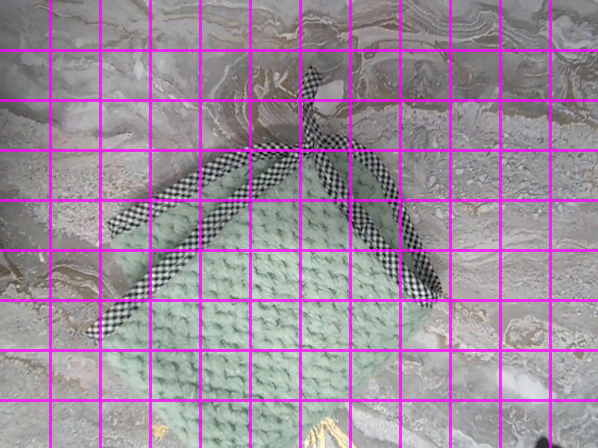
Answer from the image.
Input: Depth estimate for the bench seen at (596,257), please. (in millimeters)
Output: 212 millimetres
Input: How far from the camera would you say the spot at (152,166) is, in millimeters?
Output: 234 millimetres
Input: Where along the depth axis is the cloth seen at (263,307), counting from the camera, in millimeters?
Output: 209 millimetres
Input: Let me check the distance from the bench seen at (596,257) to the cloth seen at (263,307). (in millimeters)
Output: 178 millimetres
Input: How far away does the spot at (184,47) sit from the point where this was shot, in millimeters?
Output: 238 millimetres
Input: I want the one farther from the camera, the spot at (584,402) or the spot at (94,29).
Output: The spot at (94,29)
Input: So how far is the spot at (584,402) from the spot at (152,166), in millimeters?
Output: 258 millimetres
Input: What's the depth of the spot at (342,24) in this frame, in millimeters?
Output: 232 millimetres
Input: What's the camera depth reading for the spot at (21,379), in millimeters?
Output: 230 millimetres
